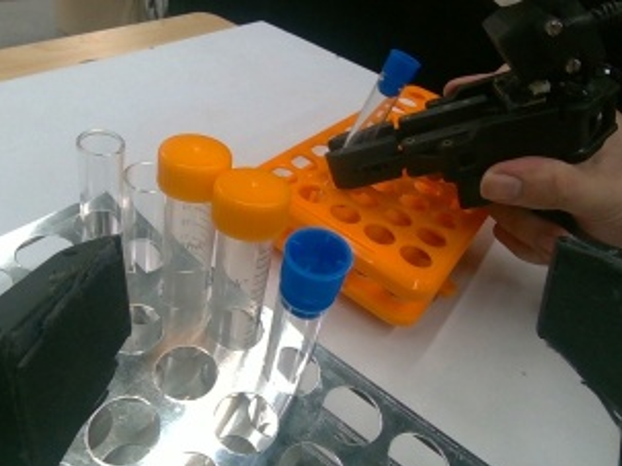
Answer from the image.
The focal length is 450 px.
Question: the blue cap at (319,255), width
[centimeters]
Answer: Close to 1.4 cm.

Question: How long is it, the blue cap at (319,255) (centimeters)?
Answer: I'd say 2.1 cm.

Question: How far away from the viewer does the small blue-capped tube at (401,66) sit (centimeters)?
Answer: Close to 22.2 cm.

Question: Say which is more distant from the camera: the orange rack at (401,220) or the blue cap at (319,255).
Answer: The orange rack.

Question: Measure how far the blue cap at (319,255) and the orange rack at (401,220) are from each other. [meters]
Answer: I'd say 0.165 m.

